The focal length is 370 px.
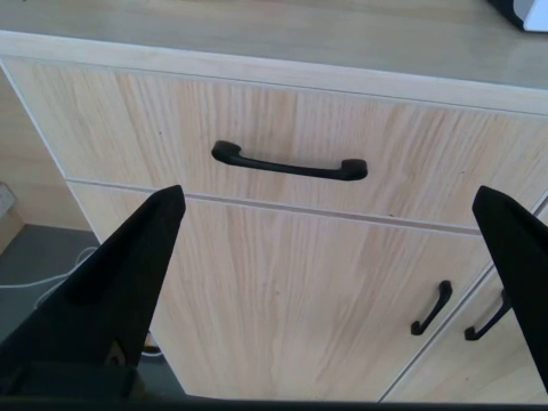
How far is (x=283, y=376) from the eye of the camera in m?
0.71

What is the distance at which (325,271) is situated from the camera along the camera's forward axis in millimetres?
415

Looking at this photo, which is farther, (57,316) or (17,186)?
(17,186)

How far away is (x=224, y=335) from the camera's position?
600 millimetres

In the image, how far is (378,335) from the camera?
515mm

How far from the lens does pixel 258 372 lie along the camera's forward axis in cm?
71.8

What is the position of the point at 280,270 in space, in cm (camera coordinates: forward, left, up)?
(42.8, -0.9, -7.3)

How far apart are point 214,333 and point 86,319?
0.56 metres

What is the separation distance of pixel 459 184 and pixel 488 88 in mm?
84

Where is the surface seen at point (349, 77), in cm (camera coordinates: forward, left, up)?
(24.1, -5.0, 8.2)

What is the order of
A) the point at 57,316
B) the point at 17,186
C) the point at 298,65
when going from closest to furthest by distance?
1. the point at 57,316
2. the point at 298,65
3. the point at 17,186

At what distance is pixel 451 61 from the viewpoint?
0.25 m

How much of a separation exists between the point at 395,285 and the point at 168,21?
33.6 centimetres

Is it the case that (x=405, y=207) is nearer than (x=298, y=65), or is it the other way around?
(x=298, y=65)

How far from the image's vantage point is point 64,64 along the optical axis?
0.28m

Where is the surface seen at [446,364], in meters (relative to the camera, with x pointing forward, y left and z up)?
(0.556, -0.266, -0.244)

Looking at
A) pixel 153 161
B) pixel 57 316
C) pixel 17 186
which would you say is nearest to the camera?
pixel 57 316

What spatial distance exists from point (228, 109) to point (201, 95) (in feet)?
0.07

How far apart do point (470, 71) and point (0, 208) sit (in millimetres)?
1370

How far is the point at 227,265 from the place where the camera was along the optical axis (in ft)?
1.44

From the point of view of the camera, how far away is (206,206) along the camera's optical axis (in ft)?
1.20

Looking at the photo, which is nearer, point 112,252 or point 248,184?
point 112,252

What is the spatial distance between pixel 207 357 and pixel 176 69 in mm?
572
